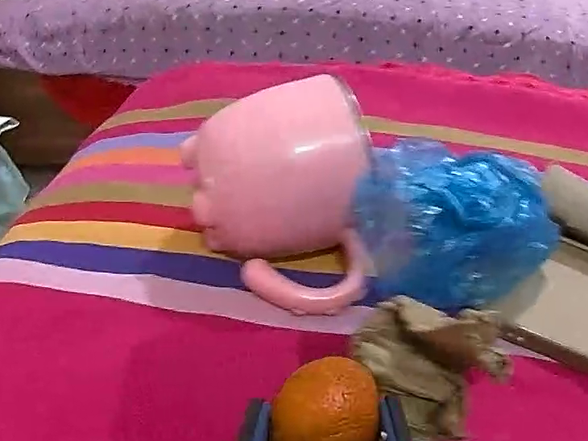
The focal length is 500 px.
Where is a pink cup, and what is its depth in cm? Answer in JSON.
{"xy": [279, 162], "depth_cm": 18.6}
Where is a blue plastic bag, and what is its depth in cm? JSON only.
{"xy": [453, 230], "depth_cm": 17.2}
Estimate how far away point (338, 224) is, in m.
0.202
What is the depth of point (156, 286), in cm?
21.2
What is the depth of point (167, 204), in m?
0.252
